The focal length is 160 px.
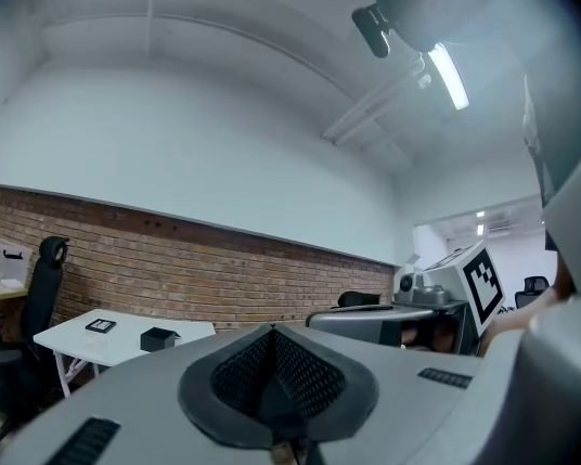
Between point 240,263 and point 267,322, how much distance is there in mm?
515

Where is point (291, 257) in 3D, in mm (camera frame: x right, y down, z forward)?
(6, 216, 1398)

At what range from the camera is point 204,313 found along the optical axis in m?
0.93

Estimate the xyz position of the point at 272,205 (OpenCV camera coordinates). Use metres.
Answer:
(-0.135, -0.209, 1.240)

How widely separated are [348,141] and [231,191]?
189.7 centimetres

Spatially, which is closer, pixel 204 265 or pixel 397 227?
pixel 204 265

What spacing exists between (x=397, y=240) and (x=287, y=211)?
2059mm

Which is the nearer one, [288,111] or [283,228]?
[283,228]

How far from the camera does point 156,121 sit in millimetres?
845

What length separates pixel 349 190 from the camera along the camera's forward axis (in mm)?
1863

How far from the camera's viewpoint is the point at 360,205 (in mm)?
1930

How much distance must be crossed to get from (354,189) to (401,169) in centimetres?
151.6

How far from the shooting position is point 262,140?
51.99 inches

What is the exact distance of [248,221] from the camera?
1108 mm

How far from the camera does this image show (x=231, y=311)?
1033 mm

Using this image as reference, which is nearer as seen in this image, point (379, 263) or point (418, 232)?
point (379, 263)

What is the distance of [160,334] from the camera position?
0.50 meters

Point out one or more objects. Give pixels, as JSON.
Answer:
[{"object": "container", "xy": [157, 338]}]
